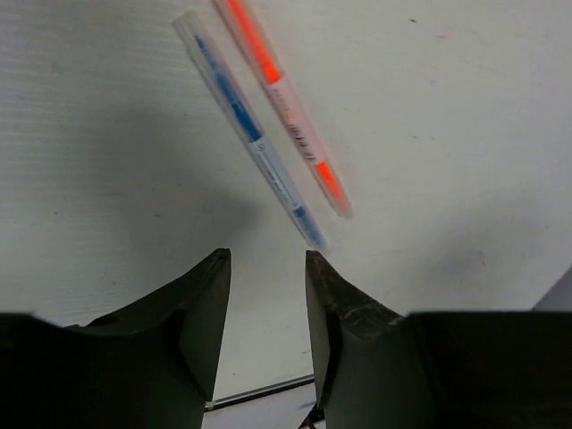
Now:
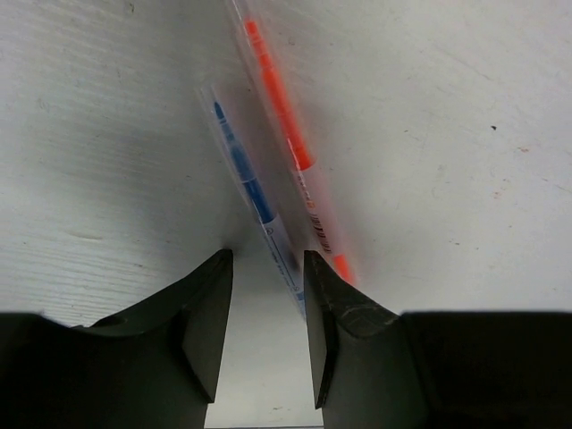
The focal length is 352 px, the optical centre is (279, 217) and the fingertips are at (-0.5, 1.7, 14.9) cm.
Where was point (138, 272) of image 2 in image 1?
[158, 223]
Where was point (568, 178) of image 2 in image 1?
[484, 56]
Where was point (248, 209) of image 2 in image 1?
[239, 131]
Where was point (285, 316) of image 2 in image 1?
[289, 247]
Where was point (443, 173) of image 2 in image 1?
[385, 70]
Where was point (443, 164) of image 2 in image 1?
[383, 62]
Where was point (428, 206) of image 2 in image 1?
[382, 103]
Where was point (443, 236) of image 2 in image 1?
[402, 132]
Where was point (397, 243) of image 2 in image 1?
[366, 147]
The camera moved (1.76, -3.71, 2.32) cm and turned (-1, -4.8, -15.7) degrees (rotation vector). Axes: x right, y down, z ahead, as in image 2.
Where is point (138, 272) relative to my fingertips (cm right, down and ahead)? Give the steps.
Same point in image 1: (158, 223)
Lens distortion: small
Without the rotation = (158, 223) rotated by (1, 4.8, 15.7) degrees = (193, 189)
Disparity in y = 189 - 272 = -83 px
Pixels from centre = 189 - 217 = -28 px
Depth = (focal length × move down - pixels from centre × move ahead) / disparity = (352 × (-3.71) - (-28) × 2.32) / (-83) = (-1305.92 - (-64.96)) / (-83) = -1240.96 / (-83) = 15.0 cm
Right of the camera = (x - centre x) × depth / focal length = (138 - 279) × 15.0 / 352 = -6.0 cm
Down from the camera = (y - centre y) × depth / focal length = (272 - 217) × 15.0 / 352 = 2.3 cm
From the fingertips = (right, down, depth) - fingertips = (-6.0, 2.3, 15.0) - (-0.5, 1.7, 14.9) = (-5.5, 0.6, 0.1) cm
Between the fingers? no
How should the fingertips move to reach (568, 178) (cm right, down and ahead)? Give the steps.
Same point in image 1: (484, 56)
Lens distortion: small
Without the rotation = (484, 56) rotated by (1, 4.8, 15.7) degrees = (567, 109)
Disparity in y = 109 - 178 = -69 px
Pixels from centre = 109 - 217 = -108 px
Depth = (focal length × move down - pixels from centre × move ahead) / disparity = (352 × (-3.71) - (-108) × 2.32) / (-69) = (-1305.92 - (-250.56)) / (-69) = -1055.36 / (-69) = 15.3 cm
Right of the camera ≈ 12.8 cm
Down from the camera ≈ -1.8 cm
From the fingertips = (right, down, depth) - fingertips = (12.8, -1.8, 15.3) - (-0.5, 1.7, 14.9) = (13.3, -3.5, 0.4) cm
Between the fingers? no
